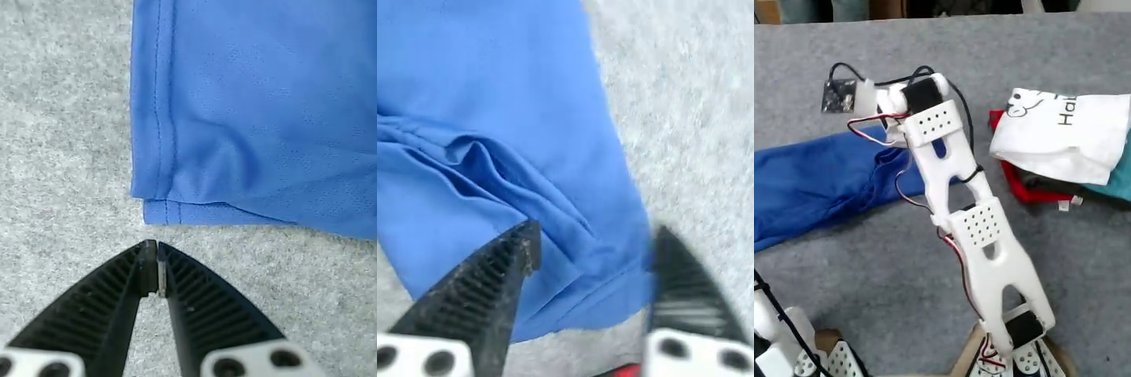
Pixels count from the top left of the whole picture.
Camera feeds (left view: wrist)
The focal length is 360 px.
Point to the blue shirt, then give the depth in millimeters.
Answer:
[279,118], 161 millimeters

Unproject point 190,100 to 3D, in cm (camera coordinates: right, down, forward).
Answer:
(0.1, -3.9, 15.9)

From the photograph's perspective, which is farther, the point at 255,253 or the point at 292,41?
the point at 255,253

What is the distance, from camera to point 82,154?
168 millimetres

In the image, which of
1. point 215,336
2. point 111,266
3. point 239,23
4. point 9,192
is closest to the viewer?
point 215,336

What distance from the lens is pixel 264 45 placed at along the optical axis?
0.15m

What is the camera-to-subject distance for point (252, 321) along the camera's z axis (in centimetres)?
9.0

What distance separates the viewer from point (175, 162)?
0.16 metres

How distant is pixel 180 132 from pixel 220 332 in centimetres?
9.5

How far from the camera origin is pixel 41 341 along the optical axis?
0.08m

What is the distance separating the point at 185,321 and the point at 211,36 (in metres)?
0.12

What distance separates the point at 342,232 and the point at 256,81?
8.0cm

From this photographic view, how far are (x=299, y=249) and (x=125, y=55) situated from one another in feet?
0.41

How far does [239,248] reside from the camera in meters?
0.18

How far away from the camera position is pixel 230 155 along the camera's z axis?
162 millimetres

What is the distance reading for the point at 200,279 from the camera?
108 millimetres

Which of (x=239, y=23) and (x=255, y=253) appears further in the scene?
(x=255, y=253)

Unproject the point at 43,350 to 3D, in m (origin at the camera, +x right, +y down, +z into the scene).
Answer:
(-0.032, 0.035, 0.077)
